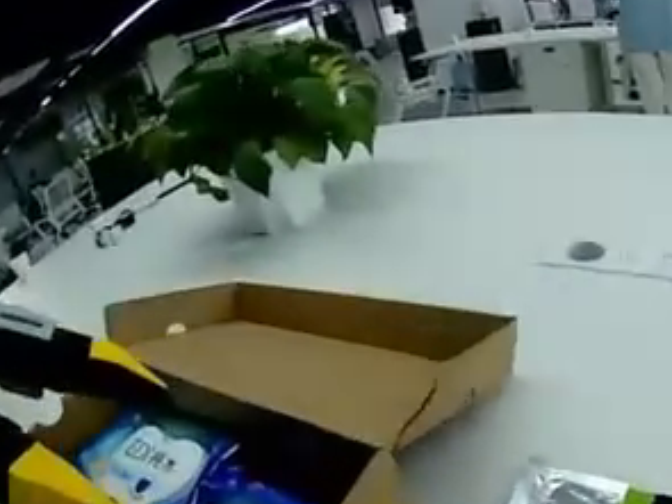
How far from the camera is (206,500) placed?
0.818 ft

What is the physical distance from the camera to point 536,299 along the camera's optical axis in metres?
0.392

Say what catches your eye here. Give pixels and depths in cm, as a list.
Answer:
- open shoe box (324, 372): 31.0 cm

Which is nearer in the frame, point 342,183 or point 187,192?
point 342,183

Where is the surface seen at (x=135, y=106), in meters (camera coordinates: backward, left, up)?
(-6.150, 2.809, 2.142)

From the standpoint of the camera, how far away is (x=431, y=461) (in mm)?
279

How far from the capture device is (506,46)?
9.444 ft

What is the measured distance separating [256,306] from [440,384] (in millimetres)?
297

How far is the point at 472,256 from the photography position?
48.9cm

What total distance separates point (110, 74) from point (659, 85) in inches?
251.57

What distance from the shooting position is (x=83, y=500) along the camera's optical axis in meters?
0.142

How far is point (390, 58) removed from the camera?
5.434 metres

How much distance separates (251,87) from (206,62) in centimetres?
7.4

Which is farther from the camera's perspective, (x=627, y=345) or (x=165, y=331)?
(x=165, y=331)

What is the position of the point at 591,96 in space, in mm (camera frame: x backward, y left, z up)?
(-2682, -1575, 1079)

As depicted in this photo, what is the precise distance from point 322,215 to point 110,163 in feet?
8.698

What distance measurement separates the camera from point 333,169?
3.134 feet

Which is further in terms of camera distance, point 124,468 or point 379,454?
point 124,468
